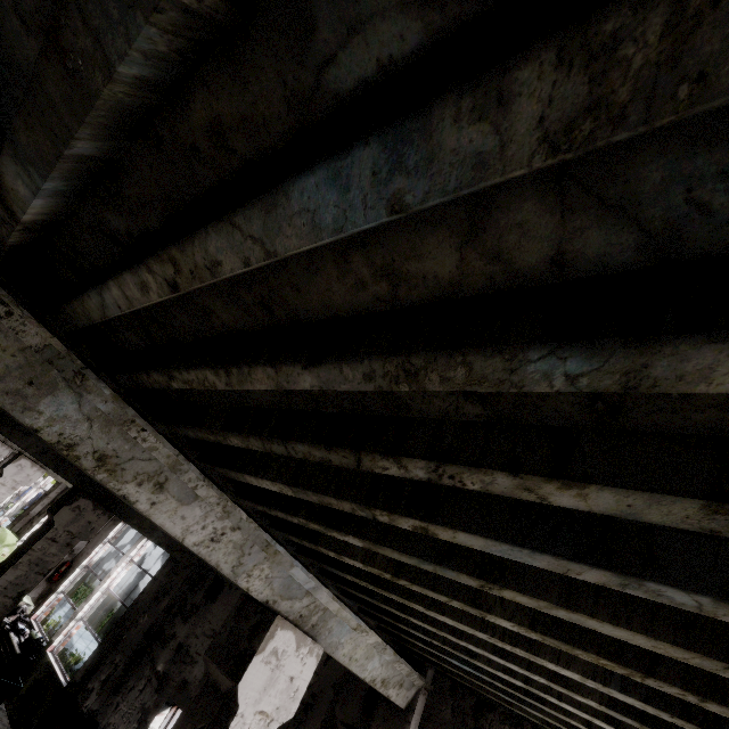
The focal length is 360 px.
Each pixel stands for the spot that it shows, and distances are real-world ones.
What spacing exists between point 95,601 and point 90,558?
6.86 ft

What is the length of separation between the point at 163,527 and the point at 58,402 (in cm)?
112

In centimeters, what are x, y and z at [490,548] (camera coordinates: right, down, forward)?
(57, 83, 165)

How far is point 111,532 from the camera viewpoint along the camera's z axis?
38.5 feet

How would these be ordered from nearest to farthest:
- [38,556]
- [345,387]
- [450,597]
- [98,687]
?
[345,387]
[450,597]
[38,556]
[98,687]

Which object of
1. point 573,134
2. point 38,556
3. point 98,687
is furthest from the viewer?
point 98,687

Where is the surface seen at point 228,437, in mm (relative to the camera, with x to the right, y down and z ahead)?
(-880, 475, 2355)

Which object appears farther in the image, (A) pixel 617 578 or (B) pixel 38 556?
(B) pixel 38 556

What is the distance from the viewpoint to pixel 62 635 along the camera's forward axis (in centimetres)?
920

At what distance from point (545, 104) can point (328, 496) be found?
210cm

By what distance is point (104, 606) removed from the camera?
906 inches

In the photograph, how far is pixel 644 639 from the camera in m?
1.55

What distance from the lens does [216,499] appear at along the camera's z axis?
2758 mm

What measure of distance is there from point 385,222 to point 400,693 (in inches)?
235

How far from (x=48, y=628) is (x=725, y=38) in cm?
2171

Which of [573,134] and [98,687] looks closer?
[573,134]

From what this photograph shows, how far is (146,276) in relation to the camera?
144 centimetres

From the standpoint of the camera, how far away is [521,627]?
217cm

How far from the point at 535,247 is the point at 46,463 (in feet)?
28.8

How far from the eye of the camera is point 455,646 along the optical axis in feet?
11.6

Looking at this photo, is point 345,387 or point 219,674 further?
point 219,674

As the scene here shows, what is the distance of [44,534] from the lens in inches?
258

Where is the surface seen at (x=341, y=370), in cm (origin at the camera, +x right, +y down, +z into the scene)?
(-8, 2, 126)
